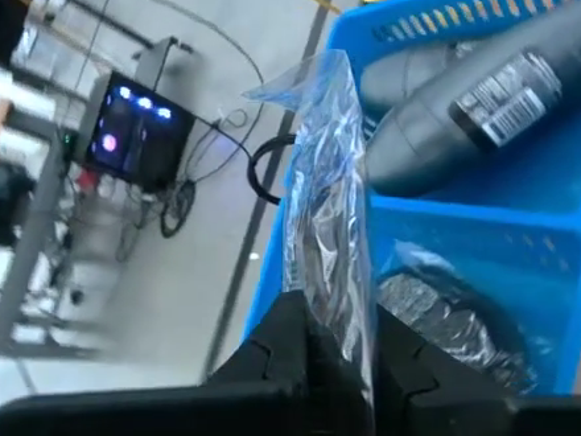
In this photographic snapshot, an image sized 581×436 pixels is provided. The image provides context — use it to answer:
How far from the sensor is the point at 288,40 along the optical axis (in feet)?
6.247

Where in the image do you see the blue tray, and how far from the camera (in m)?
(493, 237), 0.170 m

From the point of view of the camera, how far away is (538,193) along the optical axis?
7.92 inches

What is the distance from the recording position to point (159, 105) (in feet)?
7.377

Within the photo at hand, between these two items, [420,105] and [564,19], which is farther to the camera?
[420,105]

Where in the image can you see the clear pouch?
[330,184]

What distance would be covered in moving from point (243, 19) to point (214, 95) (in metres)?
0.434

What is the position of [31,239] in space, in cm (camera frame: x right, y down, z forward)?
(-138.9, 11.7, 225.0)

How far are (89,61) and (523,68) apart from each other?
357.1cm

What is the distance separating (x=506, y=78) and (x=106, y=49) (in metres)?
3.604

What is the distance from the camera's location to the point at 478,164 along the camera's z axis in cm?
18.9

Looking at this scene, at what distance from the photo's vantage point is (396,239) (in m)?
0.231

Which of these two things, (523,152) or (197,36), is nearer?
(523,152)

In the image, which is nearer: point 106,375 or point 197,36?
point 106,375

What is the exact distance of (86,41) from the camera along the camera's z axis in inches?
123.82

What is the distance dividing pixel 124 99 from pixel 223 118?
519 mm

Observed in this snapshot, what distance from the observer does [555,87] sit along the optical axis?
16.7 centimetres

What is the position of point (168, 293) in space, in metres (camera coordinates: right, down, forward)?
(-0.583, 0.362, 2.022)

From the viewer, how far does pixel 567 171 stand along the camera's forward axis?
0.641 ft
